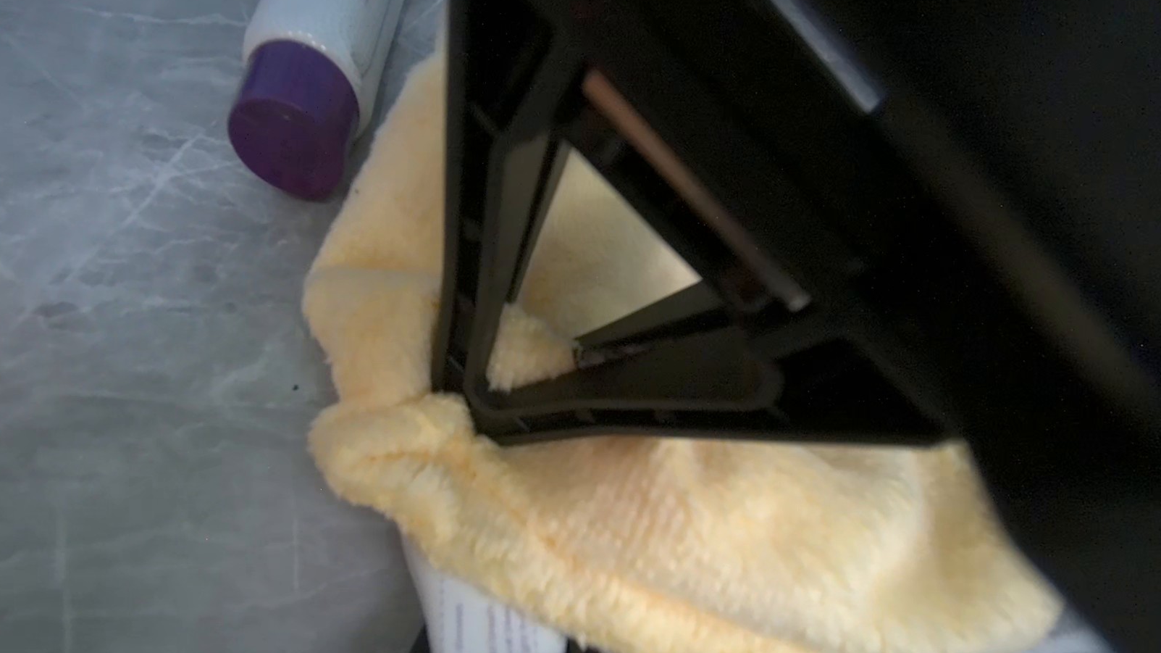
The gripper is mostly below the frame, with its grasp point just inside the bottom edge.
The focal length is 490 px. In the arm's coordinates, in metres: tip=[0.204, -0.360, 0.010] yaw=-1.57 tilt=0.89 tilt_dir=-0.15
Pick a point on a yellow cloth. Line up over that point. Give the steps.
Yellow cloth: at (692, 544)
Where the gripper would land: (512, 646)
Offset right in the picture ≈ 0.024 m
Offset up in the picture ≈ 0.015 m
Picture right, in the arm's axes = (cos(yaw), sin(yaw)) = (cos(-1.57), sin(-1.57)) = (0.001, -1.000)
Picture up, in the arm's axes = (-sin(yaw), cos(yaw)) = (1.000, 0.001)
Move = offset right * picture right + offset up * picture up = 0.024 * (0.001, -1.000) + 0.015 * (1.000, 0.001) = (0.015, -0.024) m
Target = tip + move = (0.204, -0.360) + (0.015, -0.024) = (0.219, -0.384) m
Length of the move = sqrt(0.015^2 + (-0.024)^2) = 0.028 m
Lined up before the move (within 0.02 m)? 0.028 >= 0.02, so no
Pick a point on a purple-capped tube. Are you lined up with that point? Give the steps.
Purple-capped tube: at (295, 117)
Where the gripper would land: (512, 646)
Offset right in the picture ≈ -0.053 m
Offset up in the picture ≈ 0.100 m
Picture right, in the arm's axes = (cos(yaw), sin(yaw)) = (cos(-1.57), sin(-1.57)) = (0.001, -1.000)
Picture up, in the arm's axes = (-sin(yaw), cos(yaw)) = (1.000, 0.001)
Move = offset right * picture right + offset up * picture up = -0.053 * (0.001, -1.000) + 0.100 * (1.000, 0.001) = (0.100, 0.053) m
Target = tip + move = (0.204, -0.360) + (0.100, 0.053) = (0.304, -0.307) m
Length of the move = sqrt(0.100^2 + 0.053^2) = 0.113 m
Lined up (within 0.02 m)? 0.113 >= 0.02, so no
